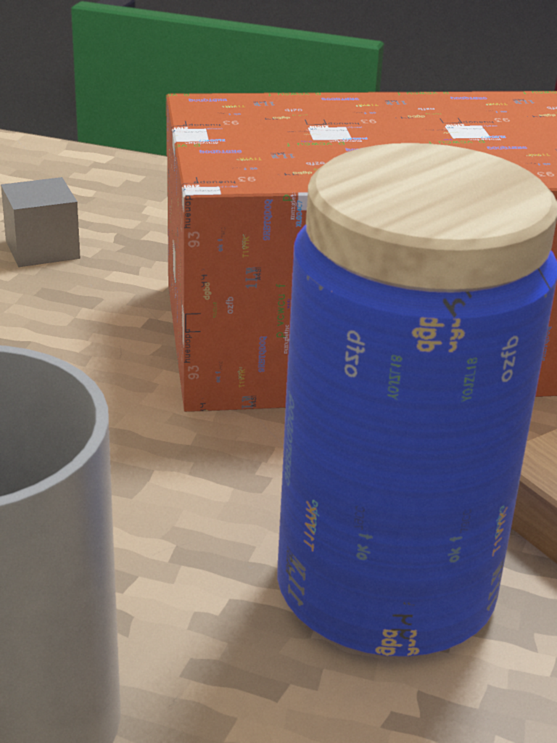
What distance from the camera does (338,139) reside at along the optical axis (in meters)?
0.49

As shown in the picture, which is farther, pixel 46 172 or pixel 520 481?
pixel 46 172

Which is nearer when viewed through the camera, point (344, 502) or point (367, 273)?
point (367, 273)

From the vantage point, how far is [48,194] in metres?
0.59

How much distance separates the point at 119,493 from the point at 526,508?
0.15m

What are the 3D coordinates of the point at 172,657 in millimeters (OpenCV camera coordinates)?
(-33, 89, 375)

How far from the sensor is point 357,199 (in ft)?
1.05

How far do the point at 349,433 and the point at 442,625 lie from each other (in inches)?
2.97

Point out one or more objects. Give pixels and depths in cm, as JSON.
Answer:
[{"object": "block", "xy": [40, 221], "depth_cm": 58.1}]

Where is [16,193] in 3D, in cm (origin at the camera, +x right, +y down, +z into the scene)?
(-12.8, -8.7, 58.8)

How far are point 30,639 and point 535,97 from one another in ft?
1.18

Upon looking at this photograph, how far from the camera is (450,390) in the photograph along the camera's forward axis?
32.0 centimetres

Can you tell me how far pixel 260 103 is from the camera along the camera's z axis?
1.715 ft

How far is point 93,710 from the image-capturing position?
12.84 inches

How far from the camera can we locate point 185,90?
193.1 centimetres

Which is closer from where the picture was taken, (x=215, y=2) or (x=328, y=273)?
(x=328, y=273)

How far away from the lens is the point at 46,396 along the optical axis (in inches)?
12.91

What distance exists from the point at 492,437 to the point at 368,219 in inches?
2.84
